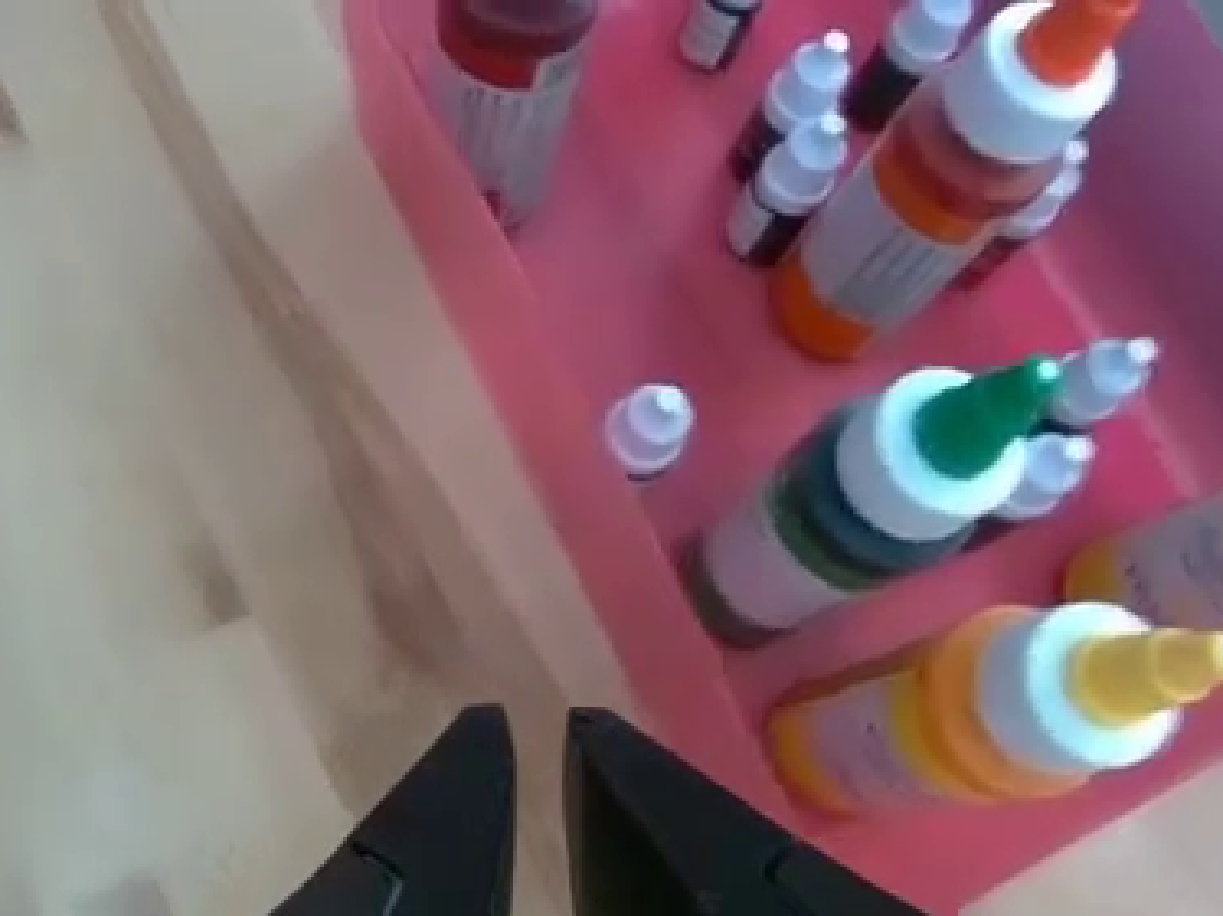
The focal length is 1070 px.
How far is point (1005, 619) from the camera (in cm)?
18.3
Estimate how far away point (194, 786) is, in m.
0.245
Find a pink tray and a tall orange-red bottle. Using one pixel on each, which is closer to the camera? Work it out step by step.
Pink tray: pixel (1198, 256), depth ≈ 27.3 cm
Tall orange-red bottle: pixel (959, 165), depth ≈ 21.4 cm
Compare the depths: 21.4 < 27.3
Closer to the camera: tall orange-red bottle
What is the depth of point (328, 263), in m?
0.283
